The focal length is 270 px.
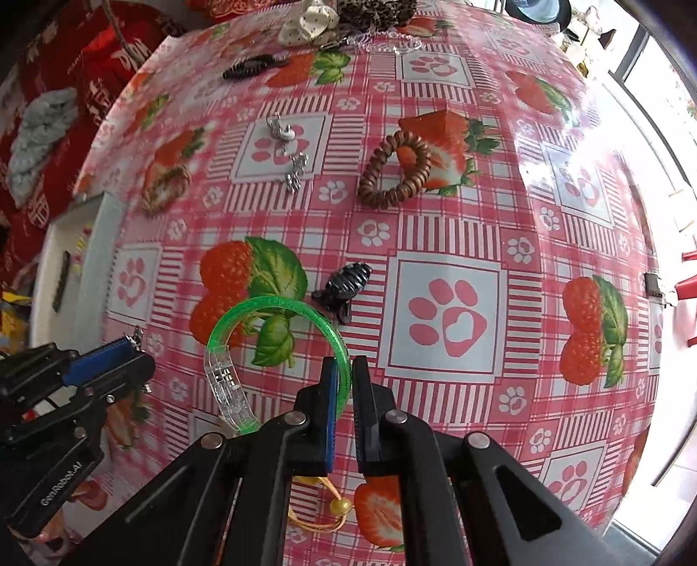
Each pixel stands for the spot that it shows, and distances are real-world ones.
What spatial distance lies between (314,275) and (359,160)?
89mm

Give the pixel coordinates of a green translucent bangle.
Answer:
(279, 345)

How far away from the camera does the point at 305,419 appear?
70 millimetres

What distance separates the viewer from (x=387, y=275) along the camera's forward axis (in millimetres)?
159

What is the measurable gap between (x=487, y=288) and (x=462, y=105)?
0.534ft

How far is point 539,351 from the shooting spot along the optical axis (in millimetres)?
135

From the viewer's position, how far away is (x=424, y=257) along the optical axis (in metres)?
0.158

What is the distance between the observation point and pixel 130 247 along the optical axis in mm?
195

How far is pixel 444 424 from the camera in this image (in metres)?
0.135

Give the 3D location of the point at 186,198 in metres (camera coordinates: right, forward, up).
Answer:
(-0.138, 0.195, 0.075)

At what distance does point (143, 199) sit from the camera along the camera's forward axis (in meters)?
0.207

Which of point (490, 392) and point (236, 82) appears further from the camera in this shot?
point (236, 82)

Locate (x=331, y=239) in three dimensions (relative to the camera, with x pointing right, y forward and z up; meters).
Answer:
(-0.010, 0.169, 0.028)

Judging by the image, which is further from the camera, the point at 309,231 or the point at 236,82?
the point at 236,82

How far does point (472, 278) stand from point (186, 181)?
0.794 ft

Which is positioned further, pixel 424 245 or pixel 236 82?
pixel 236 82

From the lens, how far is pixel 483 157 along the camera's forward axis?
169 millimetres

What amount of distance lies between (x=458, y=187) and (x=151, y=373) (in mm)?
231
